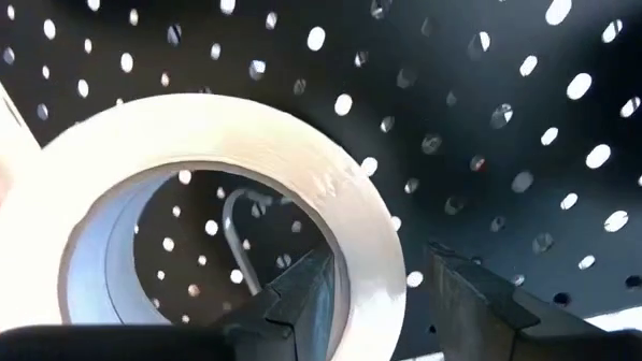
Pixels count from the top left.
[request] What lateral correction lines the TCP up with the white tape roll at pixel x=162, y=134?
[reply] 6.1 centimeters to the left
